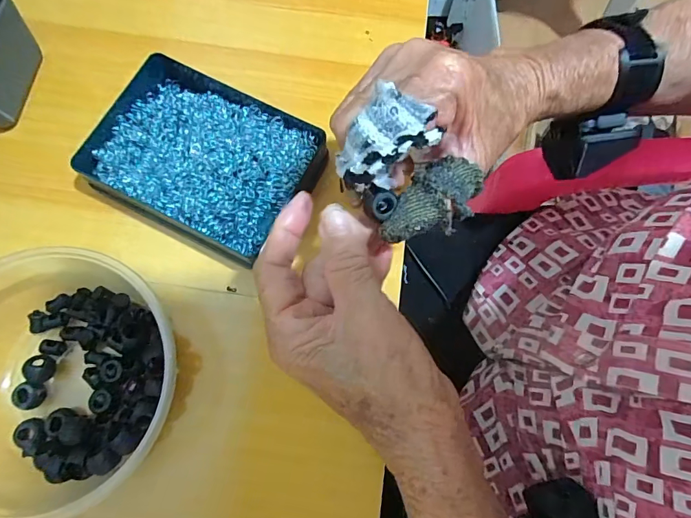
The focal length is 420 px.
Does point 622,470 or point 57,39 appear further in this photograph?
point 57,39

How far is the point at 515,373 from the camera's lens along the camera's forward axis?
0.299 meters

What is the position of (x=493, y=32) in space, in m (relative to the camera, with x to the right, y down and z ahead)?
(0.245, -0.375, 0.698)

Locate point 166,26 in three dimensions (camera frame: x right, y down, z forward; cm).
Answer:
(-15.0, -19.5, 35.4)

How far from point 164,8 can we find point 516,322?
38.8 cm

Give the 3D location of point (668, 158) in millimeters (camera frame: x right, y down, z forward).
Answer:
(255, -79, 331)

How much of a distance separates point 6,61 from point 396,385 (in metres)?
0.363

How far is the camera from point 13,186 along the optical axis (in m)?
0.312

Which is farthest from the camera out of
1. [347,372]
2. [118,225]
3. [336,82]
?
[336,82]

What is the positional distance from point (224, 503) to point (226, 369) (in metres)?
0.082

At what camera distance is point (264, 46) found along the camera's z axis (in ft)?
1.153

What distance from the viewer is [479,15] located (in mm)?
710

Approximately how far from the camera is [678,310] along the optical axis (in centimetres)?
19.6

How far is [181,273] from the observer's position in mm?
300

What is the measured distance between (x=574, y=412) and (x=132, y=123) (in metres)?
0.347

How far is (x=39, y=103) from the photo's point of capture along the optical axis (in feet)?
1.082

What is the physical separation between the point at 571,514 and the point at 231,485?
0.644 feet

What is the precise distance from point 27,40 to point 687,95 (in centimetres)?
47.3

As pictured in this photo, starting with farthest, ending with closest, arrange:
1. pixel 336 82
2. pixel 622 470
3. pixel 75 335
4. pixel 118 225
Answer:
pixel 336 82
pixel 118 225
pixel 75 335
pixel 622 470

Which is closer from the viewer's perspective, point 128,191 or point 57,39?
point 128,191

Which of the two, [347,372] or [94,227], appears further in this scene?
[94,227]

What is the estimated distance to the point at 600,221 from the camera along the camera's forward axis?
0.357 m

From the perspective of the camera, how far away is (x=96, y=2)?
35.6 centimetres
